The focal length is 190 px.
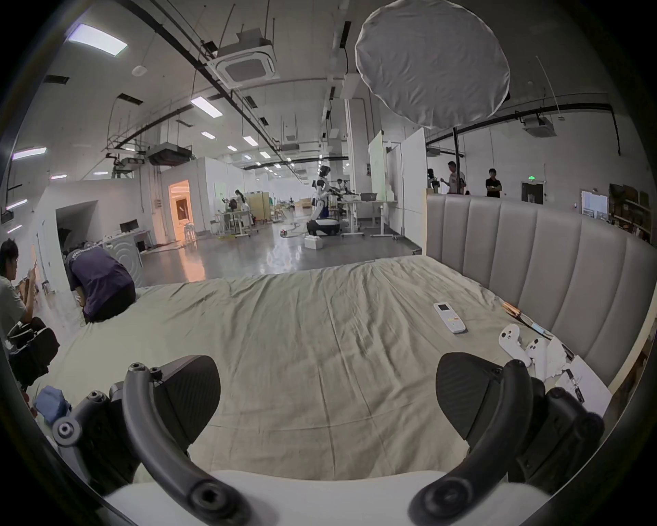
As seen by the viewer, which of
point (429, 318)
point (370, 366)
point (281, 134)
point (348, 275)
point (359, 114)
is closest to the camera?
point (370, 366)

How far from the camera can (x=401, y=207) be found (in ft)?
11.02

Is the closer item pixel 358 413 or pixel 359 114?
pixel 358 413

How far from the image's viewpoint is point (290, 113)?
573.2 centimetres

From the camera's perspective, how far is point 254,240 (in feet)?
14.65

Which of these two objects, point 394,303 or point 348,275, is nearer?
point 394,303

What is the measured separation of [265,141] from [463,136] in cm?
826.7

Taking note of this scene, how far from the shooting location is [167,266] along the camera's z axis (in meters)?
3.19

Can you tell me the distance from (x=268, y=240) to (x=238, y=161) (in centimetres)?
457.4

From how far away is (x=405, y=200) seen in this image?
307.1 cm

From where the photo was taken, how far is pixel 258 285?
838 millimetres

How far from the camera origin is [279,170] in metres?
6.51

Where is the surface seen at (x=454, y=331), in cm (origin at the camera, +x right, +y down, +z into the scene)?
(33.1, 18.0, 42.5)

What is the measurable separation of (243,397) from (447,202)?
1.02 m

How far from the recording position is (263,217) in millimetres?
6586

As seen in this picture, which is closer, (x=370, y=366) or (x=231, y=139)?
(x=370, y=366)

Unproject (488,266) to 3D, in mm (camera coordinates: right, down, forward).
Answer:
(600, 11, 569)

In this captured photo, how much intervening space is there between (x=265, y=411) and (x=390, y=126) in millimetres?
7166

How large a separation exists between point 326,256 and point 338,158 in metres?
5.13

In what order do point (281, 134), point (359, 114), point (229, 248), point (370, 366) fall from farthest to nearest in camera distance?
point (281, 134) > point (359, 114) > point (229, 248) > point (370, 366)

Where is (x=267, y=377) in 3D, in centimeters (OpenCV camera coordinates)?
(-13.5, 25.0, 36.4)

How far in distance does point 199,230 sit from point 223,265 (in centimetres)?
422.5

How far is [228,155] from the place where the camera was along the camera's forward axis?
6.22 m
